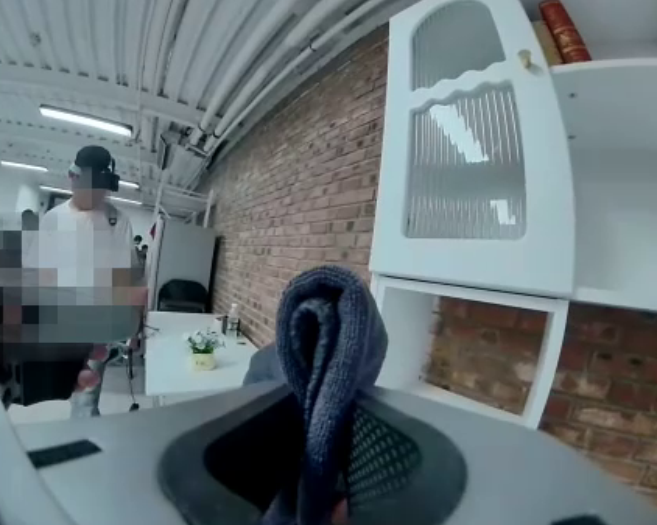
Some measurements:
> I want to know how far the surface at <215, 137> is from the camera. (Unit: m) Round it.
It's roughly 2.23 metres from the lens.
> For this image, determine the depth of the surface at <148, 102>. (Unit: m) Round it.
Maybe 1.92 metres.
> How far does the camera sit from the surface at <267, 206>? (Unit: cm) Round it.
Estimated at 151 centimetres.
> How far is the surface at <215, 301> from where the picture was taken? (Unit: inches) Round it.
84 inches or so.
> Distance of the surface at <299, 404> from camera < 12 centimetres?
yes
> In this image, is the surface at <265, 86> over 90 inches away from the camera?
no
